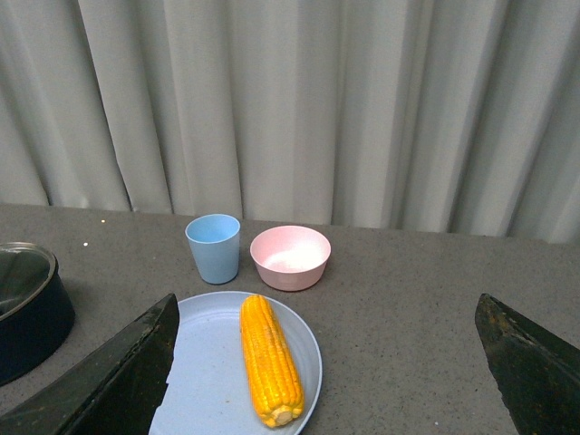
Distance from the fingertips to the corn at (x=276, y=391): 27.0 centimeters.
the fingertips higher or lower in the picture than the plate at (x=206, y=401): Higher.
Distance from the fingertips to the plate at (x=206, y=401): 33.4 centimeters.
